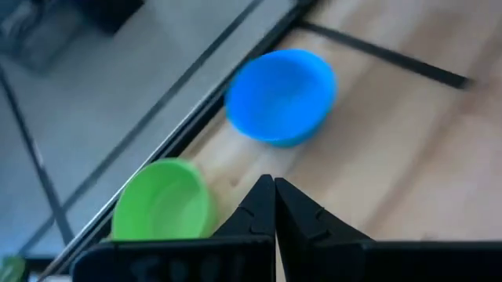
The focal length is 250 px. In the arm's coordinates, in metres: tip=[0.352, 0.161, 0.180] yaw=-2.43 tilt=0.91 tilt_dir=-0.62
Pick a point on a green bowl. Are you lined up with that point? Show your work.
Green bowl: pixel (165, 199)
Going straight down, the gripper lands at: (313, 245)
Offset right in the image: about -0.179 m
Offset up in the image: about 0.062 m
Image right, in the arm's axes = (cos(yaw), sin(yaw)) = (cos(-2.43), sin(-2.43)) = (-0.757, -0.653)
Image up, in the arm's axes = (-sin(yaw), cos(yaw)) = (0.653, -0.757)
Move = offset right * image right + offset up * image up = -0.179 * (-0.757, -0.653) + 0.062 * (0.653, -0.757) = (0.176, 0.070) m
Target = tip + move = (0.352, 0.161) + (0.176, 0.070) = (0.528, 0.231) m
Distance to move = sqrt(0.176^2 + 0.070^2) = 0.189 m
Lined up (within 0.02 m)? 0.189 >= 0.02, so no
